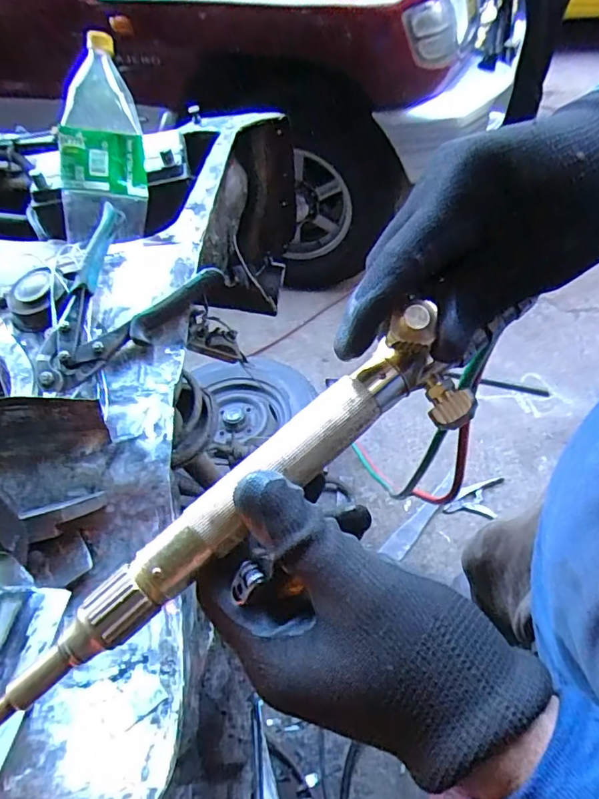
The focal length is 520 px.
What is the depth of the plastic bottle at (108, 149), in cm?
68.9
